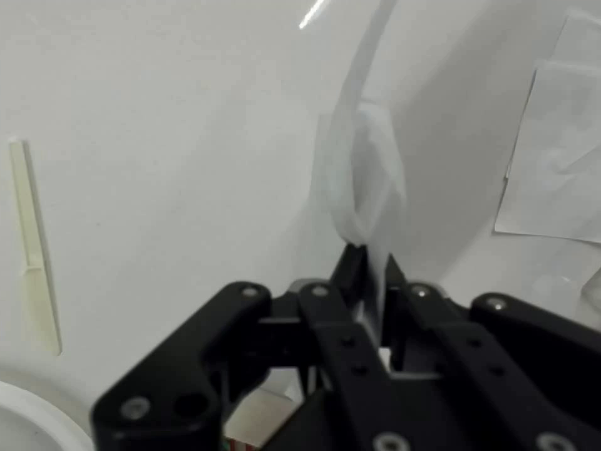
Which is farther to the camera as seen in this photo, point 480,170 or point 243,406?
point 480,170

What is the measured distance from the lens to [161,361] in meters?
0.10

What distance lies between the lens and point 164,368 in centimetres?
9.4

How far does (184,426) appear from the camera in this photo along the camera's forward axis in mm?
84

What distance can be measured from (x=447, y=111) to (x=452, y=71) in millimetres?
26

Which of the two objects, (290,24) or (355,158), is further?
(290,24)

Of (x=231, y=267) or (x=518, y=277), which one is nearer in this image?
(x=231, y=267)

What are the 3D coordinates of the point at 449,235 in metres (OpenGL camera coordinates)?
(0.112, -0.007, -0.354)

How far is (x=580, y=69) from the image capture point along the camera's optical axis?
337 mm

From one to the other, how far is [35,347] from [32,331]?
1.2 cm

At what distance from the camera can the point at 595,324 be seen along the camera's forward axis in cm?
40.7

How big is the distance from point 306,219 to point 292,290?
19.6 centimetres

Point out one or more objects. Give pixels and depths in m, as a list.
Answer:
- thin white napkin (364,163): 0.163 m
- cream plastic knife (32,250): 0.292 m

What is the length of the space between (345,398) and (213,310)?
4.6 centimetres

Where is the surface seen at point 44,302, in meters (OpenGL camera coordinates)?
(-0.174, -0.052, -0.303)

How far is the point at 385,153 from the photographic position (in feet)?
0.54

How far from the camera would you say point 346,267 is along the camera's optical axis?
0.15 metres

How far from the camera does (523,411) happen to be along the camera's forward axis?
0.08 meters
